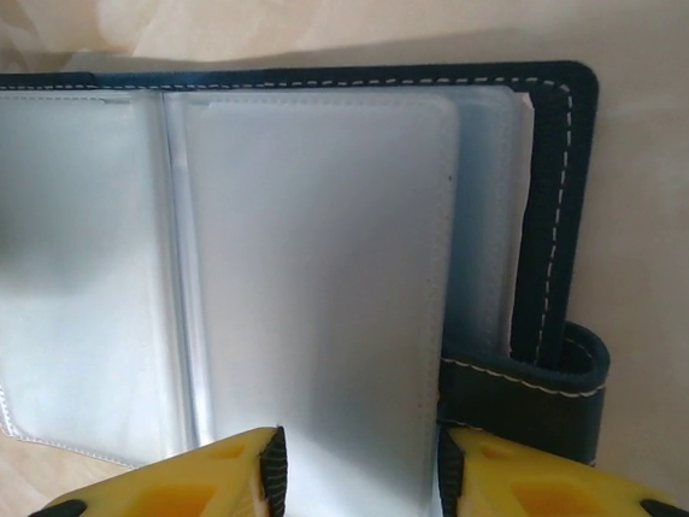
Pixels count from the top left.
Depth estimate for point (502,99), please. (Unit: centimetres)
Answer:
7.1cm
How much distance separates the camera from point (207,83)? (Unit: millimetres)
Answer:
98mm
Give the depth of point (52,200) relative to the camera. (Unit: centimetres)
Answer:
11.3cm
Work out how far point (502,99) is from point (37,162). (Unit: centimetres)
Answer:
10.2cm
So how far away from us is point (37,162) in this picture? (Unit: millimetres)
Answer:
111mm
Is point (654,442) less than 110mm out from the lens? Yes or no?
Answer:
yes
